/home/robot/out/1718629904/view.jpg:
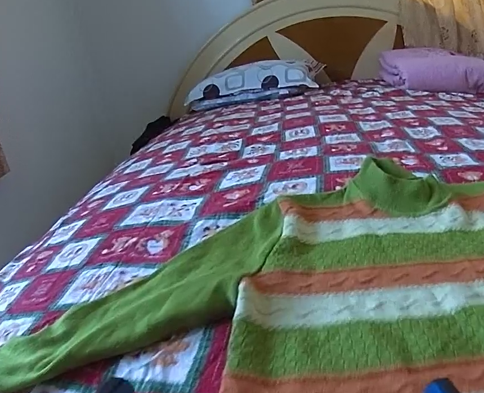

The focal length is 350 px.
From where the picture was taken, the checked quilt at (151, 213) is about 53.0 cm away.
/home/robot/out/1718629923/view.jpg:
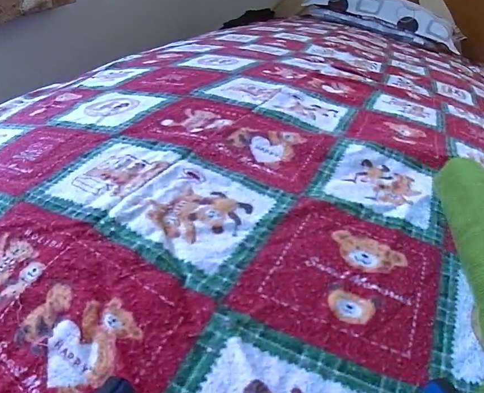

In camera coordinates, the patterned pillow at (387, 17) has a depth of 104.8 cm.
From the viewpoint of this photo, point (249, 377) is 10.5 cm away.
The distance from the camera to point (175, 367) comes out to 10.6 cm.
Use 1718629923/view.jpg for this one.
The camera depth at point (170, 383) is 10.1 cm.
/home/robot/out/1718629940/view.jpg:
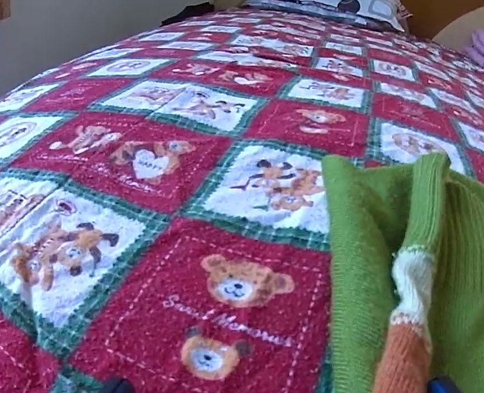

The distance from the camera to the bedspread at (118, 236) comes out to 15.7 cm.
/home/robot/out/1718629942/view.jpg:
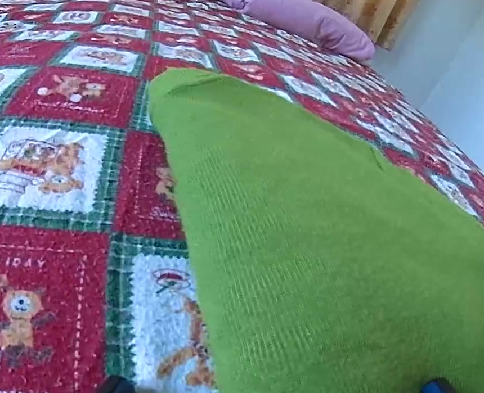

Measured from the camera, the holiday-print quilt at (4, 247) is 11.9 cm away.
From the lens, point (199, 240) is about 13.5 cm away.
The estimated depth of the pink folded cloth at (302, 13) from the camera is 102.9 cm.
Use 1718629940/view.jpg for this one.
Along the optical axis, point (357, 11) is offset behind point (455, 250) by 87.8 cm.
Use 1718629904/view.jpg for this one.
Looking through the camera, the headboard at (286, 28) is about 158.2 cm away.
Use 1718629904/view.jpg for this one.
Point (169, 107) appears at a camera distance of 186.8 cm.
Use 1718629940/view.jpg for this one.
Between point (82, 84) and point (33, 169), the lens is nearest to point (33, 169).
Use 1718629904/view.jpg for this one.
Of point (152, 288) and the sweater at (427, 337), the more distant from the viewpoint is point (152, 288).
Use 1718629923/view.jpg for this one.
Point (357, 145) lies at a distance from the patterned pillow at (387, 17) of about 109.0 cm.
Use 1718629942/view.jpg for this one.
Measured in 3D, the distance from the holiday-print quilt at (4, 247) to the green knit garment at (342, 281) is 13.7 cm.
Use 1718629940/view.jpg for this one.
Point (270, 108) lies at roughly 29.7 cm from the camera.
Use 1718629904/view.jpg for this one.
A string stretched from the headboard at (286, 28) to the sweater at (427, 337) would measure 168.3 cm.
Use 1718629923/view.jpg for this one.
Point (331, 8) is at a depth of 113.8 cm.
